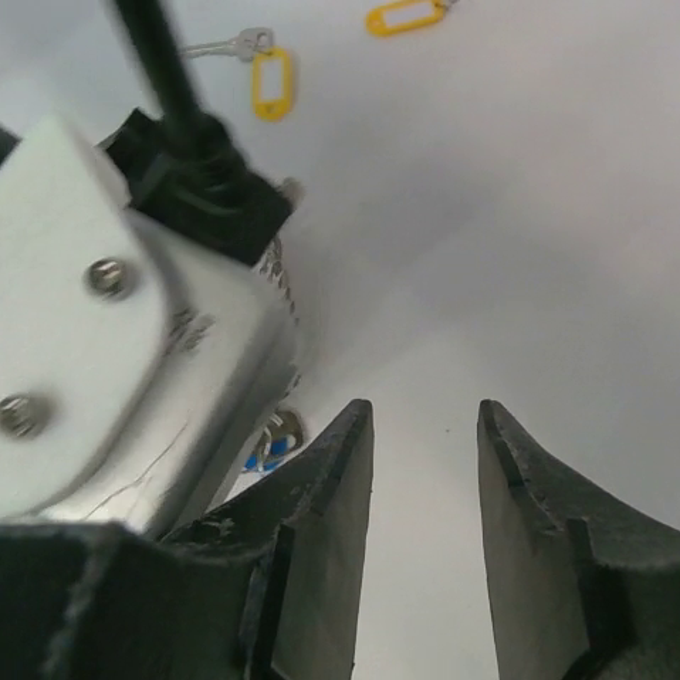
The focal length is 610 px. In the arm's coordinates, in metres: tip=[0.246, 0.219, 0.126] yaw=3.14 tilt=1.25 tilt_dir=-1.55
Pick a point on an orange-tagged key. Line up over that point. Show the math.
Orange-tagged key: pixel (273, 78)
Where the gripper would land: (449, 480)
Gap right in the picture ≈ -0.098 m
Gap up in the picture ≈ 0.229 m
Picture right, in the arm's axes = (cos(yaw), sin(yaw)) = (cos(3.14), sin(3.14)) = (-1.000, 0.002)
Picture up, in the arm's axes = (-sin(yaw), cos(yaw)) = (-0.002, -1.000)
Move = gap right * picture right + gap up * picture up = -0.098 * (-1.000, 0.002) + 0.229 * (-0.002, -1.000) = (0.098, -0.229) m
New position = tip + move = (0.246, 0.219) + (0.098, -0.229) = (0.344, -0.010) m
Length of the move = sqrt(0.098^2 + (-0.229)^2) = 0.249 m
Lined up to begin with (within 0.02 m)? 0.249 >= 0.02, so no
